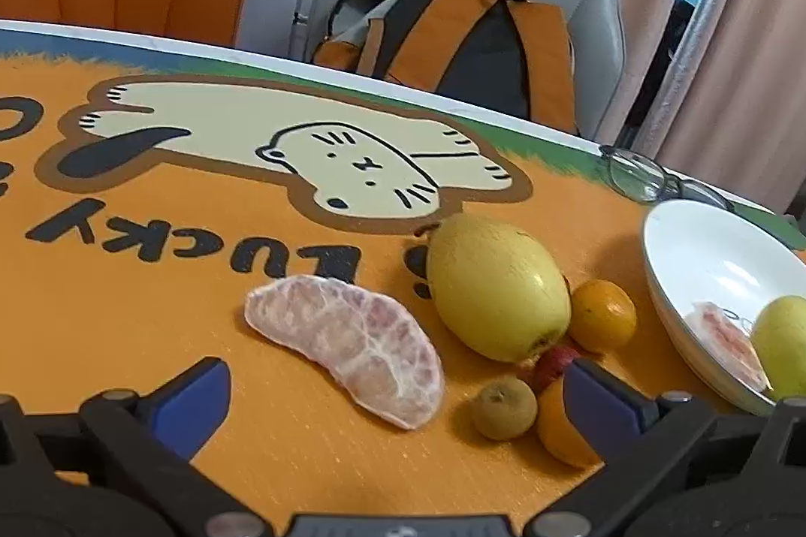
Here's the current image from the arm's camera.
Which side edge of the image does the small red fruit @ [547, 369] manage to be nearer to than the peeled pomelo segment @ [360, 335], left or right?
right
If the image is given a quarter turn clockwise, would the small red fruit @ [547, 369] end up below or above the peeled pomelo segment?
below
